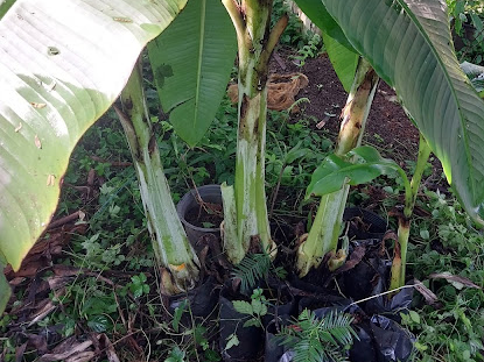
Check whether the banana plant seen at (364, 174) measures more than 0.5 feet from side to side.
Yes.
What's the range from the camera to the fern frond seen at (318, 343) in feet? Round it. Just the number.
4
